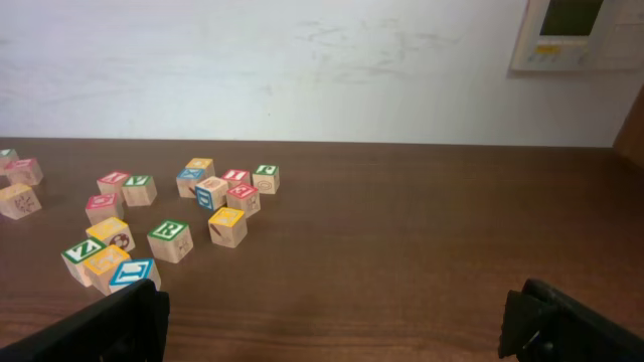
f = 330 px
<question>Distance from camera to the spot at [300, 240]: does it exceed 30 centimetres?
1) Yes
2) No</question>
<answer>1)</answer>
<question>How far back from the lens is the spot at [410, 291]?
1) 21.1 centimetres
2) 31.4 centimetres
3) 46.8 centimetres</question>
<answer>2)</answer>
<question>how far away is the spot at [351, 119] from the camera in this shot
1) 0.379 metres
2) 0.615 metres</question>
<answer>2)</answer>
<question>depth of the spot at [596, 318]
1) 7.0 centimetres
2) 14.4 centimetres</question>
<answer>1)</answer>
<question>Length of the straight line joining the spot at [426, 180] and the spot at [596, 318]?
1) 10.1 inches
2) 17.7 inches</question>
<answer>2)</answer>
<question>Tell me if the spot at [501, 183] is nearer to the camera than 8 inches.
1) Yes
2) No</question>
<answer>2)</answer>
